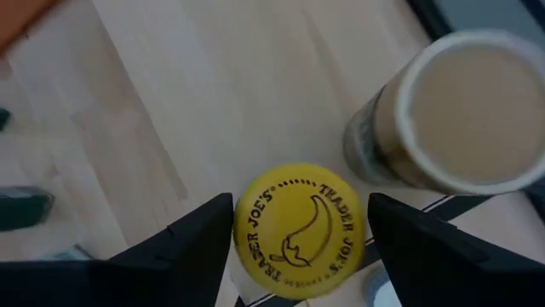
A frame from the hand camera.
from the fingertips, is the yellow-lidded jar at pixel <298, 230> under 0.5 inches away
No.
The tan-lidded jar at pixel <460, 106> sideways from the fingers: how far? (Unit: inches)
Right 2.2 inches.
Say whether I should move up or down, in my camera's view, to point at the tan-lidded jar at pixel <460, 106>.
Up.
